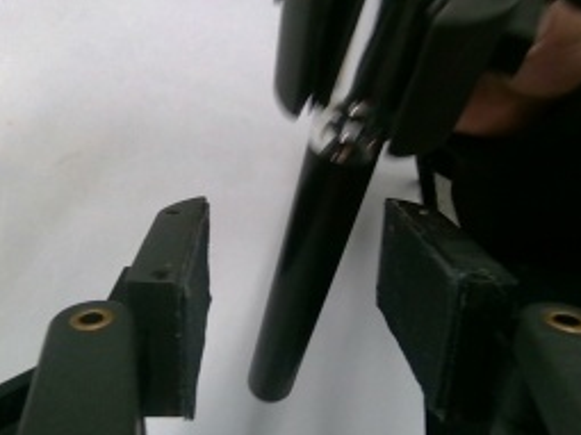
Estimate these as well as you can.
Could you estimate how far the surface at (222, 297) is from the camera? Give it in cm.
22.1 centimeters
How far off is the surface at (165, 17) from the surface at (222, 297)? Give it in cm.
23.9 centimeters
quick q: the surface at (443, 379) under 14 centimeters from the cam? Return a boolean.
True
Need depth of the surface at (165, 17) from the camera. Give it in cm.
36.1 centimeters
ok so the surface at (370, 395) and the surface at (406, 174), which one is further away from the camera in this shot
The surface at (406, 174)
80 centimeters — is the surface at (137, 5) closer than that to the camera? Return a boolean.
True
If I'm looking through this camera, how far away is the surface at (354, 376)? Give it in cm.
22.6 centimeters
